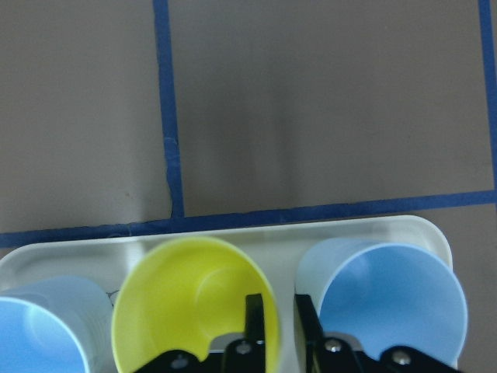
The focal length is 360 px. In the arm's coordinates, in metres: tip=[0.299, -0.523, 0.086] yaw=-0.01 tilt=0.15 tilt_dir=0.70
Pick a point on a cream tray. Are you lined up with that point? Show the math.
Cream tray: at (234, 238)
Spot straight below the gripper: (275, 311)
Gap right in the image ≈ -0.014 m
Gap up in the image ≈ 0.023 m
Image right, in the arm's axes = (cos(yaw), sin(yaw)) = (cos(-0.01), sin(-0.01)) = (1.000, -0.010)
Image up, in the arm's axes = (-sin(yaw), cos(yaw)) = (0.010, 1.000)
Move = gap right × image right + gap up × image up = -0.014 × (1.000, -0.010) + 0.023 × (0.010, 1.000) = (-0.014, 0.023) m
Target = tip + move = (0.299, -0.523) + (-0.014, 0.023) = (0.285, -0.500) m
Distance to move = √((-0.014)² + 0.023²) = 0.027 m
Lined up (within 0.02 m)? 0.027 ≥ 0.02, so no
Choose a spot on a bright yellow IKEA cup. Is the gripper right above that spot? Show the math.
Bright yellow IKEA cup: at (186, 311)
Spot straight below the gripper: (275, 311)
Gap right in the image ≈ -0.044 m
Gap up in the image ≈ -0.014 m
Image right, in the arm's axes = (cos(yaw), sin(yaw)) = (cos(-0.01), sin(-0.01)) = (1.000, -0.010)
Image up, in the arm's axes = (-sin(yaw), cos(yaw)) = (0.010, 1.000)
Move = gap right × image right + gap up × image up = -0.044 × (1.000, -0.010) + (-0.014) × (0.010, 1.000) = (-0.044, -0.014) m
Target = tip + move = (0.299, -0.523) + (-0.044, -0.014) = (0.255, -0.537) m
Distance to move = √((-0.044)² + (-0.014)²) = 0.046 m
Lined up (within 0.02 m)? 0.046 ≥ 0.02, so no
